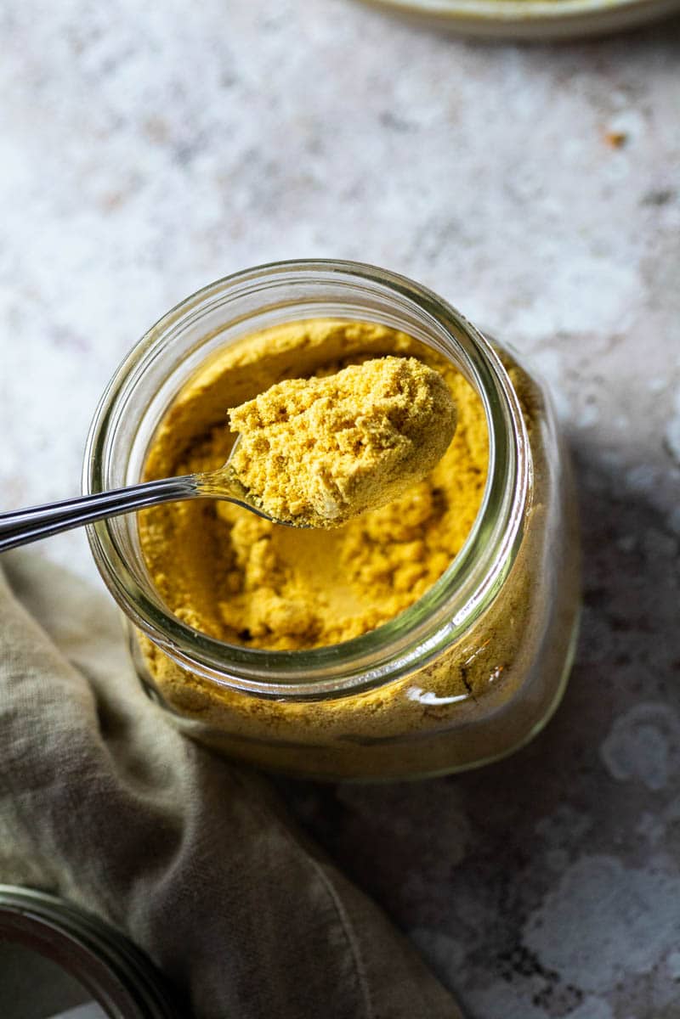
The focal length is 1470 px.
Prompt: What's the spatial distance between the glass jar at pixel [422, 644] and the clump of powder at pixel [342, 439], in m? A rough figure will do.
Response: 0.04 meters.

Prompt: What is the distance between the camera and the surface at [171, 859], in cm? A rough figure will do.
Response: 34 centimeters.

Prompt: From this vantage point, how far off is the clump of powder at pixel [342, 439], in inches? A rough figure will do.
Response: 11 inches.

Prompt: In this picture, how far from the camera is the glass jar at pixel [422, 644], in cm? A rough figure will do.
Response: 28 centimeters.

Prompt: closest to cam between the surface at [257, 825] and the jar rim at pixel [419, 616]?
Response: The jar rim at pixel [419, 616].

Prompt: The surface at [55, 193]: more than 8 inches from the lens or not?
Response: Yes.

